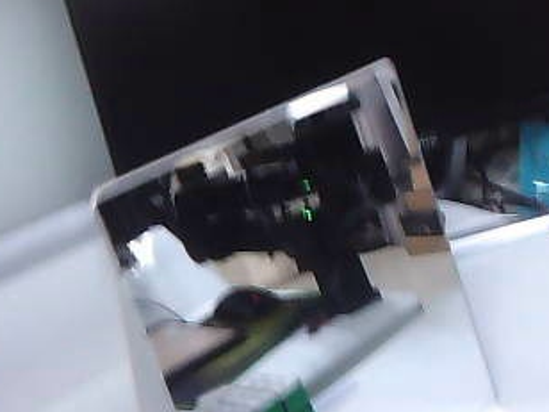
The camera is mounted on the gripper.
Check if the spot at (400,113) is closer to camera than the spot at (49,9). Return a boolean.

true

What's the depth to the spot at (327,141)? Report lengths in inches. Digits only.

17.1

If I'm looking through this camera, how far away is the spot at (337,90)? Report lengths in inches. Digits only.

17.2

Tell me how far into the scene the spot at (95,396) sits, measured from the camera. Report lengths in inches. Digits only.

25.5

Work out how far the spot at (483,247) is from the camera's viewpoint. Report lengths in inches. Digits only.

27.8

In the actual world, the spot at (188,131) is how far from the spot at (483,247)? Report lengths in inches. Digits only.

10.8

